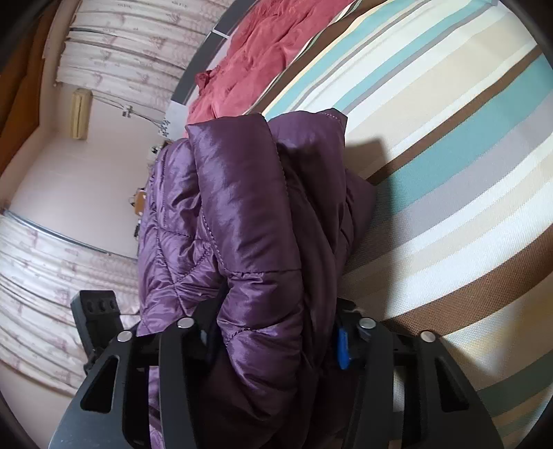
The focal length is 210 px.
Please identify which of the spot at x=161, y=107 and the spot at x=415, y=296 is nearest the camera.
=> spot at x=415, y=296
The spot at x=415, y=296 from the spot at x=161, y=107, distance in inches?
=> 109.4
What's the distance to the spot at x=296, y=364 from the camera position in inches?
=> 2.9
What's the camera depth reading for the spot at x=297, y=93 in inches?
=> 8.5
